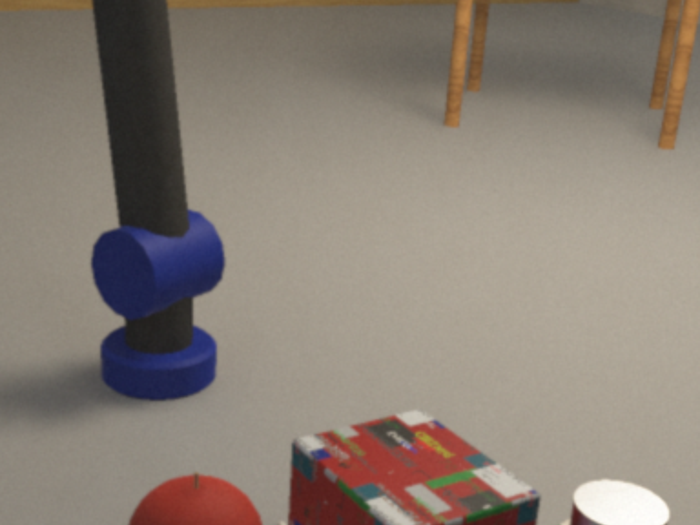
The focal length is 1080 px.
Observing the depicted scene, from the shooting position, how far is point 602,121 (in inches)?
83.69

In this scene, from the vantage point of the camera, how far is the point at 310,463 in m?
0.423

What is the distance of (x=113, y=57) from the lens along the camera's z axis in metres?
0.834

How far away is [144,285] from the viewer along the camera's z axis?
857 mm

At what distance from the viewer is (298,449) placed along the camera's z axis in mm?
431

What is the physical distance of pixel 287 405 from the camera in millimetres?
902

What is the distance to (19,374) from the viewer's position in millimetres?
923

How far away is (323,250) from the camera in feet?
4.227
